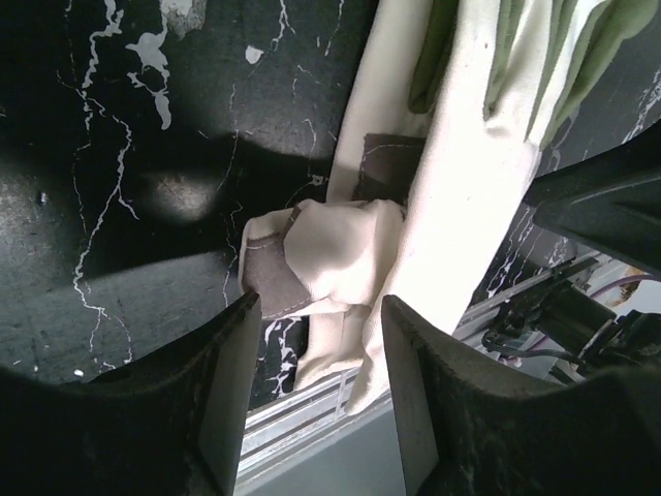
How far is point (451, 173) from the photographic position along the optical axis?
0.163m

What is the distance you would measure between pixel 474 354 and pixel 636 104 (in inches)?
13.71

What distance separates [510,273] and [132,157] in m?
0.336

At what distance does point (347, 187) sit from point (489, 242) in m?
0.094

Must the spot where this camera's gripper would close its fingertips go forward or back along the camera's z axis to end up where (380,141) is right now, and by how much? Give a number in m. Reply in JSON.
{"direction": "forward", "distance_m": 0.023}

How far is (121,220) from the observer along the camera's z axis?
0.132 m

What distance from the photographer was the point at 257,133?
5.62 inches

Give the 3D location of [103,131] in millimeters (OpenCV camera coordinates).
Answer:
(-62, -34, 114)

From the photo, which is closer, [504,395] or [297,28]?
[504,395]

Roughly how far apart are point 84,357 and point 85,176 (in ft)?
0.243

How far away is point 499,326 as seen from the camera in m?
0.412

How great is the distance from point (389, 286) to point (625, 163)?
0.176 metres

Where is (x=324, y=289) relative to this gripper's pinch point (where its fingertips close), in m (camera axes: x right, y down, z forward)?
(0.002, -0.004, 0.005)

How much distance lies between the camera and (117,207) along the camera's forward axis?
0.128 metres

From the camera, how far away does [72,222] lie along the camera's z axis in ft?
0.404

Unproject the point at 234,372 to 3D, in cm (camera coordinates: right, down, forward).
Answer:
(-2.3, 3.2, 10.6)

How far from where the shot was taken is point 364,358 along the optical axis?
0.217 meters

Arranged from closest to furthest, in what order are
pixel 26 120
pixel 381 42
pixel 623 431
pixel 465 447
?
pixel 623 431 < pixel 465 447 < pixel 26 120 < pixel 381 42

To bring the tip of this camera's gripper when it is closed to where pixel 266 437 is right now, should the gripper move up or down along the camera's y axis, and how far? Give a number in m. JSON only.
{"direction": "down", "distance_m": 0.106}

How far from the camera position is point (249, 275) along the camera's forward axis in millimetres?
148

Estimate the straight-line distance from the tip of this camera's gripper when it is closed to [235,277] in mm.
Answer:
45

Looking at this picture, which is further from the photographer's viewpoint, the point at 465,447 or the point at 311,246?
the point at 311,246

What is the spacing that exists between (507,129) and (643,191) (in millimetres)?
85

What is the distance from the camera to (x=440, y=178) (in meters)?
0.159

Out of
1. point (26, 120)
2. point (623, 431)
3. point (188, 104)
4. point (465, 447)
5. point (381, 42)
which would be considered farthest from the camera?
point (381, 42)

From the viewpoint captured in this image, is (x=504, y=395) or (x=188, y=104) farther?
(x=188, y=104)

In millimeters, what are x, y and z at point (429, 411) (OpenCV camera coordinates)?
(21, 32, 81)
